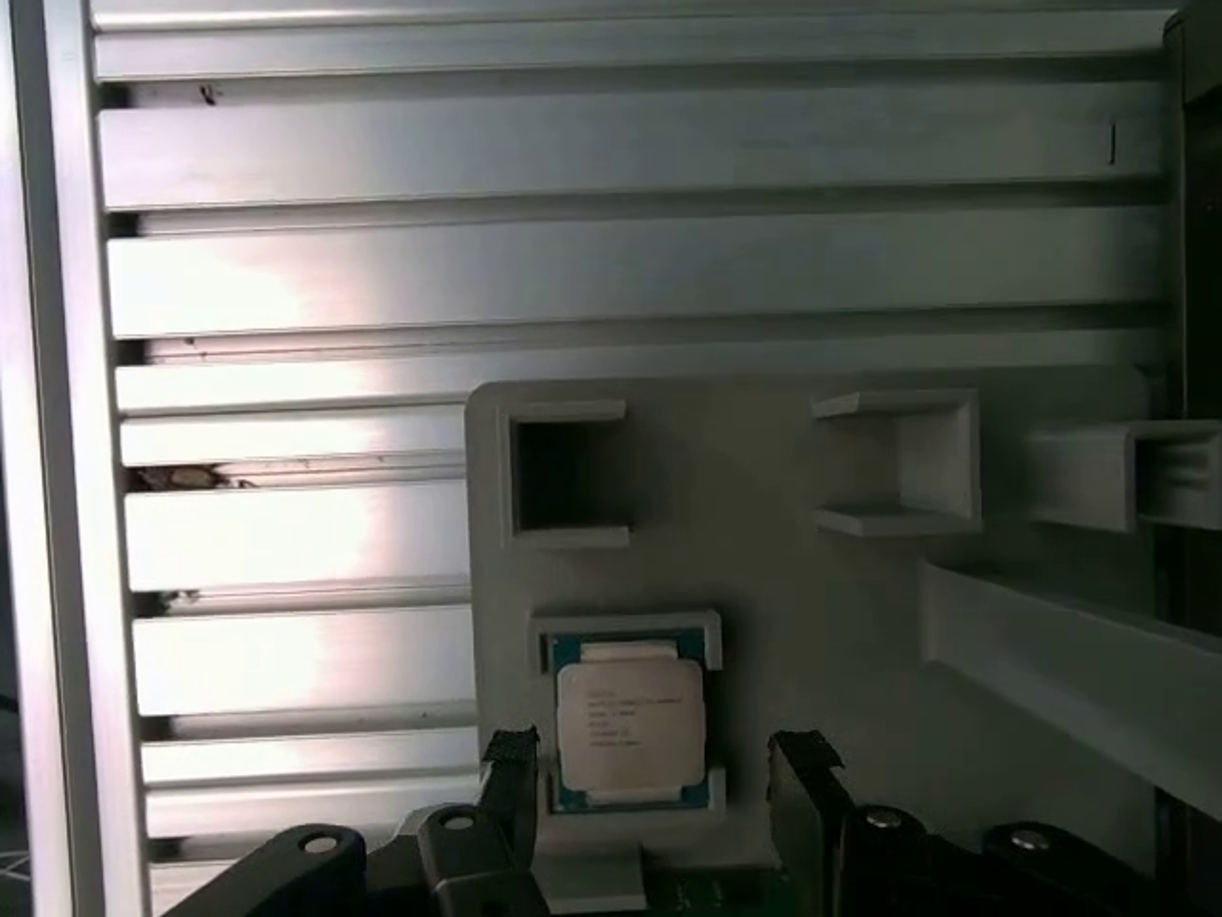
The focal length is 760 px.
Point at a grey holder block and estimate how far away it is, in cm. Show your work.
Location: (936, 421)
Edge pixels: (895, 392), (898, 535)
Size in the image = √((898 − 895)² + (535 − 392)²) = 143 px
Real size ≈ 3.8 cm
Depth = focal length × real size / size in the image = 760 × 3.8 / 143 = 20.2 cm
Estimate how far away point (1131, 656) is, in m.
0.147
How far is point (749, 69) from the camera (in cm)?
23.7
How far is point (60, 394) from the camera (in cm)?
23.4
